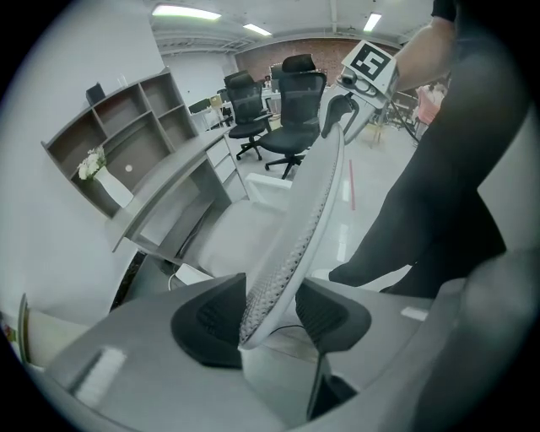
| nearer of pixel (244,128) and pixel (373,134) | Pixel (244,128) |
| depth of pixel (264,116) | 1.2 m |
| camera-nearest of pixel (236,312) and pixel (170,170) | Pixel (236,312) |
